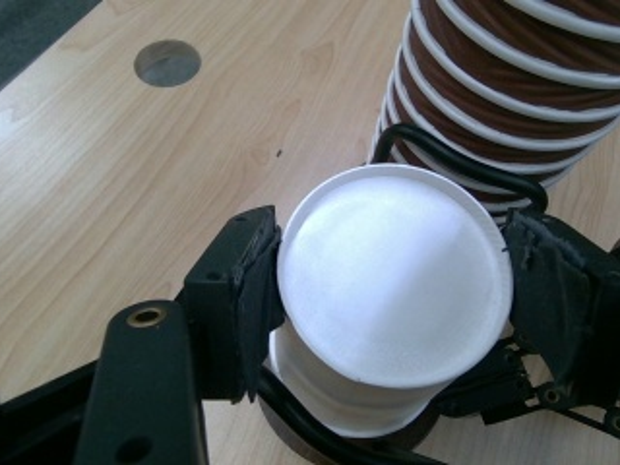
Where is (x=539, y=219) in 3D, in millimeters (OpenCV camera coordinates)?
(52, -3, 91)

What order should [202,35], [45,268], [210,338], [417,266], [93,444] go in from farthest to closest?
[202,35] > [45,268] > [417,266] > [210,338] > [93,444]

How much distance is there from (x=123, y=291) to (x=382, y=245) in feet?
0.668

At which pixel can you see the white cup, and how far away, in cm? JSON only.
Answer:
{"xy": [390, 270], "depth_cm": 9.8}

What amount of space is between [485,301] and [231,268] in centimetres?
5.7

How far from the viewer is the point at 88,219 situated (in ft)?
0.908

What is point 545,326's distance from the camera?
8.3cm

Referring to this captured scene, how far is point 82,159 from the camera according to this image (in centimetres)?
29.6

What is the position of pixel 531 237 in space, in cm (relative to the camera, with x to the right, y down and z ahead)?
(5.0, 0.1, 9.0)

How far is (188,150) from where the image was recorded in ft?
0.987

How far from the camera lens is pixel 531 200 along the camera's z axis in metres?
0.151

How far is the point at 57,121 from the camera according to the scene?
0.309 meters

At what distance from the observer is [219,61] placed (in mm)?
336

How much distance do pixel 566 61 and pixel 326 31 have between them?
11.00 inches

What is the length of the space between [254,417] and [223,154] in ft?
0.567

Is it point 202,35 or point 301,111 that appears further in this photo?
point 202,35

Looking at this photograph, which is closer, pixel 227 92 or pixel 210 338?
pixel 210 338

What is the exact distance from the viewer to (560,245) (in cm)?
8.0
